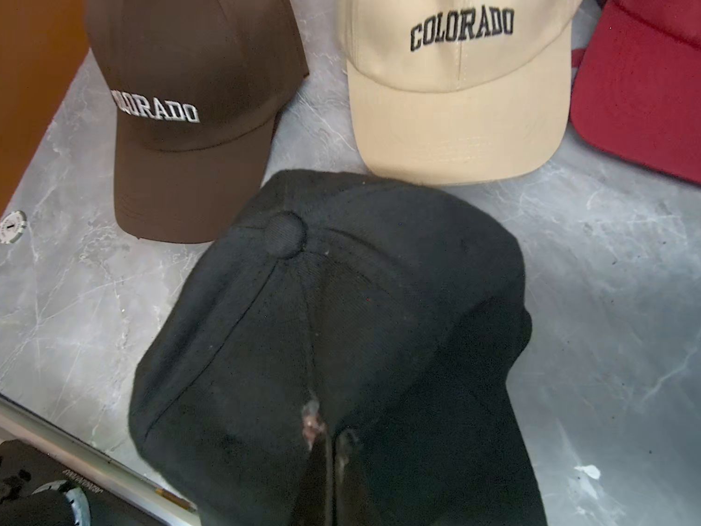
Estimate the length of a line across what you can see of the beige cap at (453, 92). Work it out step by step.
Real span ≈ 18.2 cm
Edges: (350, 92), (569, 92)
Apparent span = 569 − 350 = 219 px
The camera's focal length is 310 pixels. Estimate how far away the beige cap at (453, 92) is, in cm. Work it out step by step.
Depth = focal length × real span / apparent span = 310 × 18.2 / 219 = 25.8 cm
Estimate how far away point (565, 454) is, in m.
0.205
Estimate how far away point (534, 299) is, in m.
0.232
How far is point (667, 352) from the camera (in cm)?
20.6
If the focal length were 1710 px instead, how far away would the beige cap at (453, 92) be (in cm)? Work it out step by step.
Depth = focal length × real span / apparent span = 1710 × 18.2 / 219 = 142.1 cm
